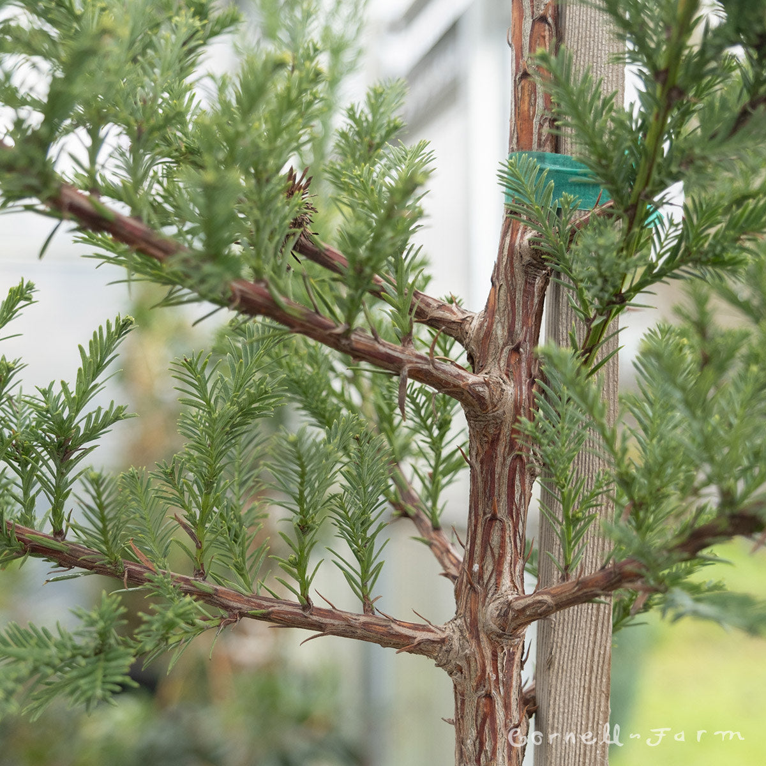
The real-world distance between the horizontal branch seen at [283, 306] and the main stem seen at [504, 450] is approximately 4.4 inches.
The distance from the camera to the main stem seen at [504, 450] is 15.5 inches.
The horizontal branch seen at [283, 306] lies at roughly 12.9 inches from the camera.
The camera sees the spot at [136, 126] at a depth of 12.8 inches.
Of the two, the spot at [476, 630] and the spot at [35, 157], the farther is the spot at [476, 630].
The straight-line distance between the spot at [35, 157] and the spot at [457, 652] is 8.9 inches.
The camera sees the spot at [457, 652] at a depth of 15.7 inches.
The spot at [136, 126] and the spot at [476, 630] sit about 8.3 inches from each other.
